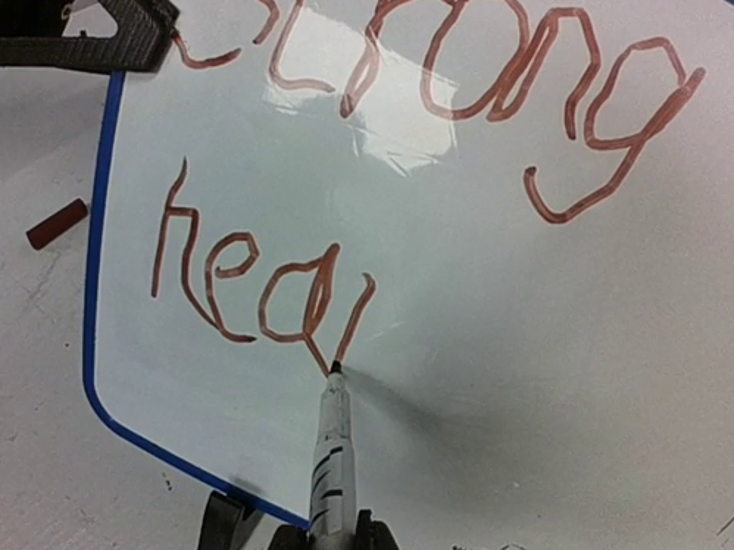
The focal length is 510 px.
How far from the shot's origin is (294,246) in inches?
5.47

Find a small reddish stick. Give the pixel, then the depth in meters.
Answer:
[55,224], 0.263 meters

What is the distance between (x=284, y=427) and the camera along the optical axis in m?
0.158

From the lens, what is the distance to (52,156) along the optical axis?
1.014ft

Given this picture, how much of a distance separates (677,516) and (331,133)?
162 millimetres

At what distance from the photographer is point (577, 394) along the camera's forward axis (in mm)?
132

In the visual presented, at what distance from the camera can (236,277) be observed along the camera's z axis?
0.146 meters

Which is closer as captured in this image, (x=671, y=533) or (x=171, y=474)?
(x=671, y=533)

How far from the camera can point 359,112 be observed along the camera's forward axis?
12.4cm

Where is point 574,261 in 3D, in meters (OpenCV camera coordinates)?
(0.053, -0.004, 0.122)

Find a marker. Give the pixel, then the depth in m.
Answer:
[328,444], 0.113 m

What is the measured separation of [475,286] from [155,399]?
4.71 inches

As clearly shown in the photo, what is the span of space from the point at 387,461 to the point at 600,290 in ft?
0.272

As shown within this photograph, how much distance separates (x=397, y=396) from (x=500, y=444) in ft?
0.114

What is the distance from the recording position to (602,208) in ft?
0.382

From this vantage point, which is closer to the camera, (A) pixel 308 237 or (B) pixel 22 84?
(A) pixel 308 237

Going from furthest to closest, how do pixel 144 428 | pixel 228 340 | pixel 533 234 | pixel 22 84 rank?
pixel 22 84
pixel 144 428
pixel 228 340
pixel 533 234

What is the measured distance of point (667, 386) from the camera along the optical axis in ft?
0.409

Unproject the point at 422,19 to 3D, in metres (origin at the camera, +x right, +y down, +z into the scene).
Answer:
(0.014, -0.062, 0.113)
